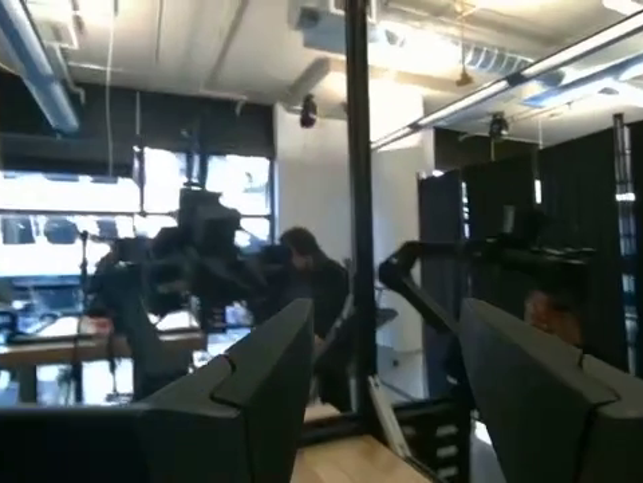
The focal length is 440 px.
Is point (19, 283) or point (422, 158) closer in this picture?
point (19, 283)

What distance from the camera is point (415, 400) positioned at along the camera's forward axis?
0.920 meters

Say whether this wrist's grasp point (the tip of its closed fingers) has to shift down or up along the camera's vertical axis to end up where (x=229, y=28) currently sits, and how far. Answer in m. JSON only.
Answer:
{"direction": "up", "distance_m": 1.659}

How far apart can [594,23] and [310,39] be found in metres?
2.066

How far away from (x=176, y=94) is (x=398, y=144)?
2.307 m

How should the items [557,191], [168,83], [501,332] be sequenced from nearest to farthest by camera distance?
1. [501,332]
2. [557,191]
3. [168,83]

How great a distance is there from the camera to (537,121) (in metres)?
4.488

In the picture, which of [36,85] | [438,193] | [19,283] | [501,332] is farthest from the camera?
[19,283]

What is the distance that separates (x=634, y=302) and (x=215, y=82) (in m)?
3.859

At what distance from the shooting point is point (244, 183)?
4.536 meters

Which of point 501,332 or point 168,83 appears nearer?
point 501,332

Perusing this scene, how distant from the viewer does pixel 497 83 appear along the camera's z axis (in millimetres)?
3228

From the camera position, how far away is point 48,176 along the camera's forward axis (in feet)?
13.354

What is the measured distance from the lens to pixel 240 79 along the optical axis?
418.2 centimetres

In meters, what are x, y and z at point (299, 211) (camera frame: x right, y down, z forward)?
(-0.224, -0.315, 4.586)

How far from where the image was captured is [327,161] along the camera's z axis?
468.9 centimetres

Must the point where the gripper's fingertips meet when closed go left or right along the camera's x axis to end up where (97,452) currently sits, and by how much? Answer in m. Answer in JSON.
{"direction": "left", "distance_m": 0.036}

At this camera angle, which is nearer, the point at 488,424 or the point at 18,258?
the point at 488,424

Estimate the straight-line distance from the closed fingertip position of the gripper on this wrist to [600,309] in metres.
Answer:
1.951

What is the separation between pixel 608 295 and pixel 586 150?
65.8 cm

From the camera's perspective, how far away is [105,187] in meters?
4.196

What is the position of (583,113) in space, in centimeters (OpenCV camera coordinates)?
(263.9, -129.0, 418.5)

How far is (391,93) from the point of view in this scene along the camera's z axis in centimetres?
420.5

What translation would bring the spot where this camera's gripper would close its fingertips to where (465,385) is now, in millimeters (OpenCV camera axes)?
(290, 287, 792)

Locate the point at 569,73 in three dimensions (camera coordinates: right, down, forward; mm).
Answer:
(1917, -1298, 3212)

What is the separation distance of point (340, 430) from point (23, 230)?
4145 mm

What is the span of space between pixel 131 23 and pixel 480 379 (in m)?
3.935
